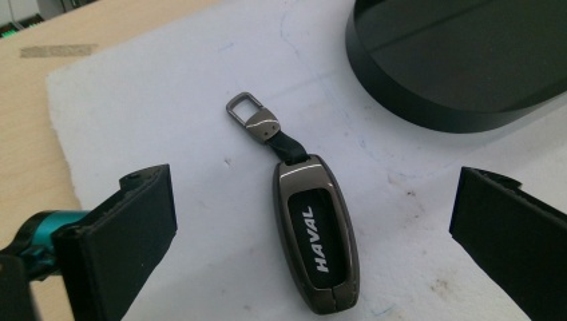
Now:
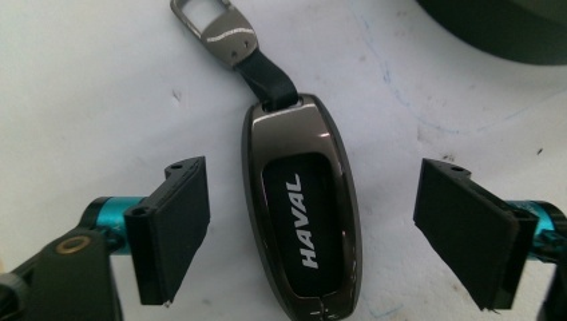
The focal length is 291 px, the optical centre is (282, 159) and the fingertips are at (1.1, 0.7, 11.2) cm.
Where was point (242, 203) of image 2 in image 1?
[273, 229]
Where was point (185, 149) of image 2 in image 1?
[233, 195]
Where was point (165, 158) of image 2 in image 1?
[219, 202]
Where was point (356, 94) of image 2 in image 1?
[344, 155]
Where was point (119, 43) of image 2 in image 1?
[192, 131]
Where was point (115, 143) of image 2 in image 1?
[186, 193]
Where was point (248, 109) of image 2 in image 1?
[275, 166]
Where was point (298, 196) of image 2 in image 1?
[311, 220]
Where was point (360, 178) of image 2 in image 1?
[352, 210]
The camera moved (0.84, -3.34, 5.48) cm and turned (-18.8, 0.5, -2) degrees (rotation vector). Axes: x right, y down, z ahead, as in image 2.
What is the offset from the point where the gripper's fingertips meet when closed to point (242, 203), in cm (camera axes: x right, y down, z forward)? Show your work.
Match in image 1: (273, 229)
Lens distortion: small
Without the rotation = (273, 229) rotated by (18.8, -0.5, 2) degrees = (270, 132)
Parallax in y = 132 - 203 = -71 px
Pixels from centre = 132 - 159 = -27 px
Depth = (focal length * move down - pixels from centre * move ahead) / parallax = (291 * (-3.34) - (-27) * 5.48) / (-71) = (-971.94 - (-147.96)) / (-71) = -823.98 / (-71) = 11.6 cm
Right of the camera = (x - centre x) * depth / focal length = (242 - 282) * 11.6 / 291 = -1.6 cm
Down from the camera = (y - centre y) * depth / focal length = (203 - 159) * 11.6 / 291 = 1.8 cm
From the fingertips = (right, down, depth) - fingertips = (-1.6, 1.8, 11.6) - (1.1, 0.7, 11.2) = (-2.7, 1.1, 0.4) cm
Is that point where the fingertips would close? maybe
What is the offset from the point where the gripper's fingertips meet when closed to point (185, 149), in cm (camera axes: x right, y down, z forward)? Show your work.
Match in image 1: (233, 195)
Lens distortion: small
Without the rotation = (233, 195) rotated by (18.8, -0.5, 2) degrees = (230, 97)
Parallax in y = 97 - 149 = -52 px
Pixels from centre = 97 - 159 = -62 px
Depth = (focal length * move down - pixels from centre * move ahead) / parallax = (291 * (-3.34) - (-62) * 5.48) / (-52) = (-971.94 - (-339.76)) / (-52) = -632.18 / (-52) = 12.2 cm
Right of the camera = (x - centre x) * depth / focal length = (185 - 282) * 12.2 / 291 = -4.1 cm
Down from the camera = (y - centre y) * depth / focal length = (149 - 159) * 12.2 / 291 = -0.4 cm
From the fingertips = (right, down, depth) - fingertips = (-4.1, -0.4, 12.2) - (1.1, 0.7, 11.2) = (-5.2, -1.1, 1.0) cm
Is that point where the fingertips would close? no
